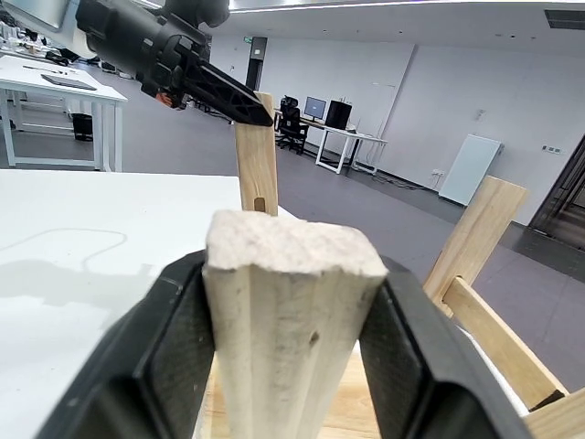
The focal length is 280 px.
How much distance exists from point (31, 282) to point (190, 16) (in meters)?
0.323

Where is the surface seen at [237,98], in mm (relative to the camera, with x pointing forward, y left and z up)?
(231, 45, 113)

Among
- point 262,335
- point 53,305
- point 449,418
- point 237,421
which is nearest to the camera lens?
point 449,418

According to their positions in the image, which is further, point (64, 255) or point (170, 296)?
point (64, 255)

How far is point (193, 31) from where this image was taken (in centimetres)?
21.9

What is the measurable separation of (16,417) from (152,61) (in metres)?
0.282

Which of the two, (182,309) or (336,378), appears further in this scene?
(336,378)

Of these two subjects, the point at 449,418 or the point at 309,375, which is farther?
the point at 309,375

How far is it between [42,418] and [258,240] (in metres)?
0.255

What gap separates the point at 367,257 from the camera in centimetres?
7.2

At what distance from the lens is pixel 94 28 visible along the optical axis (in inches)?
8.16

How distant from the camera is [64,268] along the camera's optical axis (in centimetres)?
34.0

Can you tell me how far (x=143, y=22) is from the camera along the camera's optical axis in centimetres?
20.4

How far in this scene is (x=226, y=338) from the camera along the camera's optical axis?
77 millimetres

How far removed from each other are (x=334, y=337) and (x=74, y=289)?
35.4 cm

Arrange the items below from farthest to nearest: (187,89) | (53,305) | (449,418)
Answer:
(53,305)
(187,89)
(449,418)

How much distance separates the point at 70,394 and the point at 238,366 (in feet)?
0.148

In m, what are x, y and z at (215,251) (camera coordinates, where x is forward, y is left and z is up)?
(0.068, 0.019, -0.004)

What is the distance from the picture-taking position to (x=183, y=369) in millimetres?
61

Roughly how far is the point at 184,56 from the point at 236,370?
0.229 metres

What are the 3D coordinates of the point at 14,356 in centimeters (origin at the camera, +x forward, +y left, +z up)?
(23.3, 23.9, -10.5)

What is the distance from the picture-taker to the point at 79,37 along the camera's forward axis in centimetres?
21.4

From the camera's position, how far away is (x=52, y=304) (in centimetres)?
29.1
